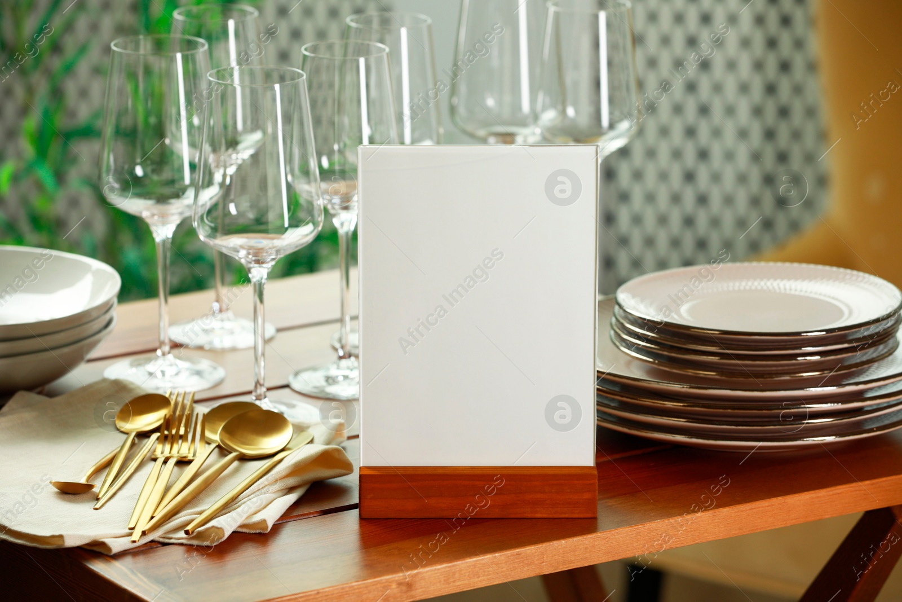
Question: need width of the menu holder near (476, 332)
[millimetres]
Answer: around 137mm

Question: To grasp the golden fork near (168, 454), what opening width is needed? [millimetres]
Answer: around 22mm

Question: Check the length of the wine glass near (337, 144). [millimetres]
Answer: around 252mm

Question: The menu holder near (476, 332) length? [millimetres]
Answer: around 217mm

